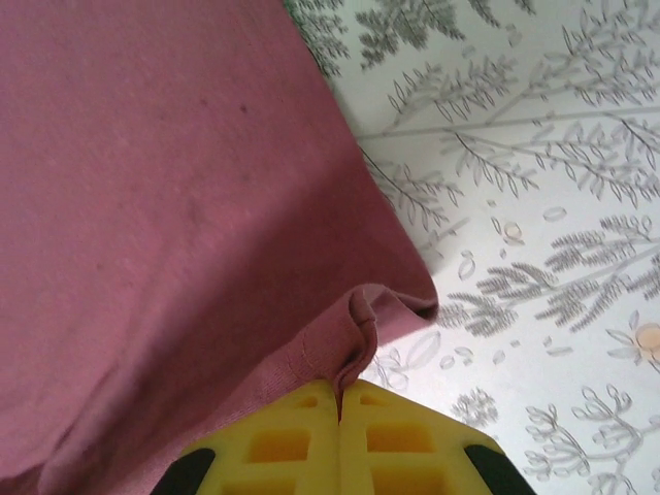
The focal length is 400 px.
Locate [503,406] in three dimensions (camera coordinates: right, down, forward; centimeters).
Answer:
(7.4, 6.9, 17.2)

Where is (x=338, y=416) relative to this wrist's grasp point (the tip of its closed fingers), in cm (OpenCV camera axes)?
(0.0, -0.4, -1.9)

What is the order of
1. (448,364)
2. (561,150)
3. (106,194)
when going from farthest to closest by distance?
(106,194), (448,364), (561,150)

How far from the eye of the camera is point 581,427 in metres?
0.166

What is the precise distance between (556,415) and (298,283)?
12.4 cm

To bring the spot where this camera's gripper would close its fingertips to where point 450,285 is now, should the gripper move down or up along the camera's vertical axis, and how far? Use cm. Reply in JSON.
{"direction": "up", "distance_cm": 2.0}

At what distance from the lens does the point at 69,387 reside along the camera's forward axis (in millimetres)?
219

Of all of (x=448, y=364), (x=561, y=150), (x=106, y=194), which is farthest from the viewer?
(x=106, y=194)

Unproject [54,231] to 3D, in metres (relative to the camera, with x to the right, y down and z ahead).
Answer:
(-0.145, -0.008, 0.207)

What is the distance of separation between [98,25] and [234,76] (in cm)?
7.3

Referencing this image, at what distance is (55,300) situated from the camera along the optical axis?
21.3 centimetres

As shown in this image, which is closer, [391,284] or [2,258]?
[391,284]

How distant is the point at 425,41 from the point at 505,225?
79mm

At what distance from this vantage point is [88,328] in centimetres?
21.2

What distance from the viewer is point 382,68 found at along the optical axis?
0.162 metres

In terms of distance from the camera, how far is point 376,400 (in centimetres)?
8.0

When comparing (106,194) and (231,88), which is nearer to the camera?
(231,88)

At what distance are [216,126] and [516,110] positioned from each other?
0.126 meters

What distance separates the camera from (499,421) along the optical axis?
0.174m

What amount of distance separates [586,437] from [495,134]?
5.17 inches

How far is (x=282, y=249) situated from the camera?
182 mm

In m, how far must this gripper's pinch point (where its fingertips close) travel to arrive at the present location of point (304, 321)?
0.092

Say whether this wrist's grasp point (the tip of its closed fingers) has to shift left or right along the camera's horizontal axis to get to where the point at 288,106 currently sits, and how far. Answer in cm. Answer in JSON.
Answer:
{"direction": "left", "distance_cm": 2.0}

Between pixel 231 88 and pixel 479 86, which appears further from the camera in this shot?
pixel 231 88

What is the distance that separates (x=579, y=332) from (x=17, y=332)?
0.921ft

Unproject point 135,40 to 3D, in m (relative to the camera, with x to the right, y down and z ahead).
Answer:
(-0.091, -0.095, 0.183)

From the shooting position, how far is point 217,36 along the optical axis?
0.174 metres
